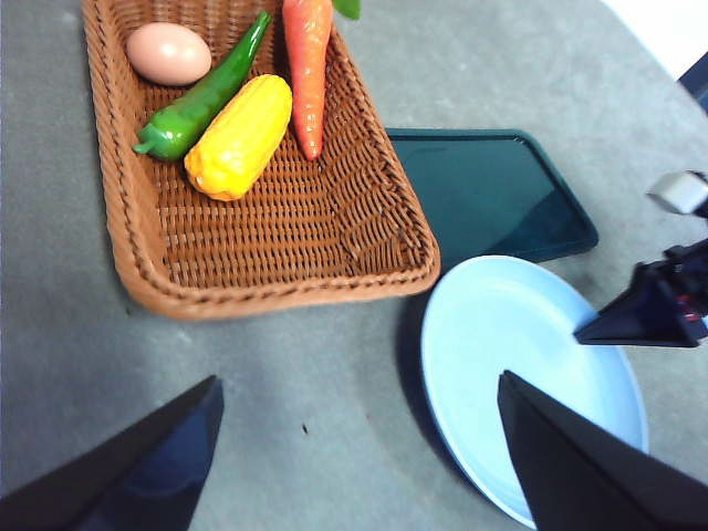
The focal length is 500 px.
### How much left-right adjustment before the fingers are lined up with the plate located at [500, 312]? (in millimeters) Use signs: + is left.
-114

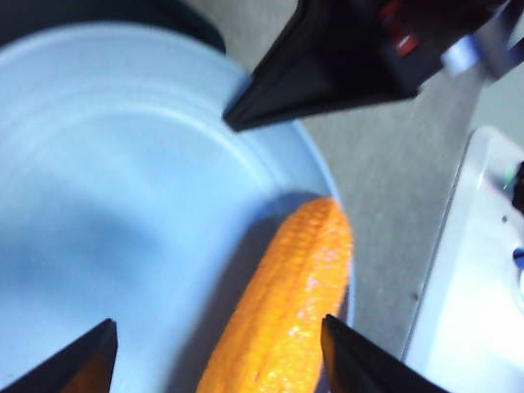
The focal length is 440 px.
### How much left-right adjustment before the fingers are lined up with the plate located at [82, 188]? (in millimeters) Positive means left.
+68

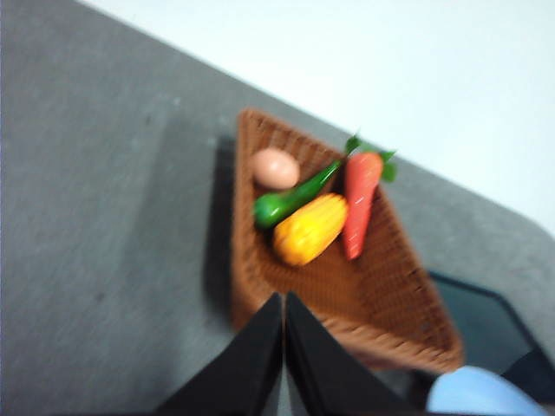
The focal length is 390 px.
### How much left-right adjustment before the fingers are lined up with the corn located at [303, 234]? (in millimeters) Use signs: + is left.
-16

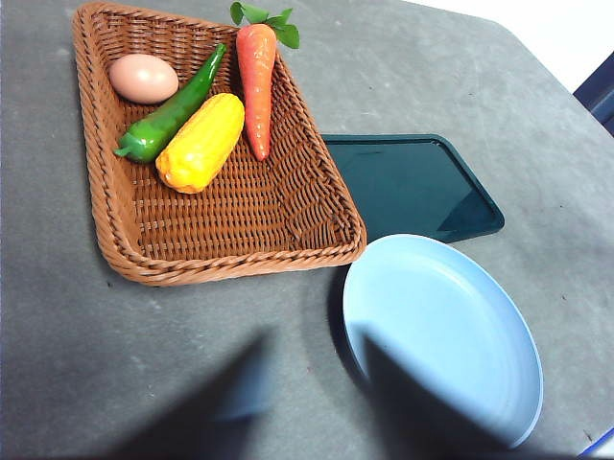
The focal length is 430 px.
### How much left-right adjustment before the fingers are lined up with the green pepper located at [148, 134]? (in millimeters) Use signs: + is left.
+134

